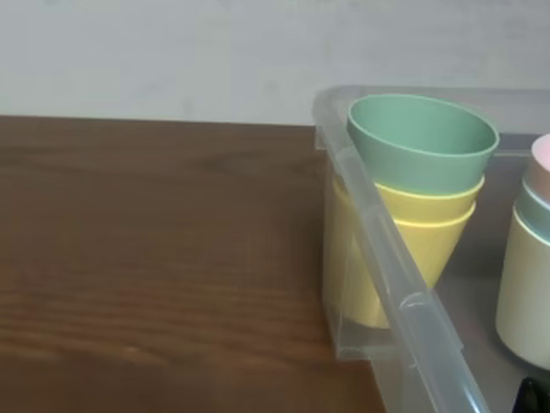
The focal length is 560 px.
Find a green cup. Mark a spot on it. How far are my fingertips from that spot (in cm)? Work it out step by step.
Where the fingertips would meet: pixel (228, 410), depth ≈ 9.5 cm
Green cup: pixel (399, 126), depth ≈ 31.5 cm
Forward = object depth - fingertip depth = 31.5 - 9.5 = 22.0 cm
Right of the fingertips ≈ 9.4 cm
Down from the fingertips ≈ -8.2 cm
Distance = √(forward² + right² + down²) = √(22.0² + 9.4² + (-8.2)²) = 25.3 cm
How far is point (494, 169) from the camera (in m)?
0.347
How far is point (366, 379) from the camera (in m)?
0.314
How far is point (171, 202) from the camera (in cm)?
47.1
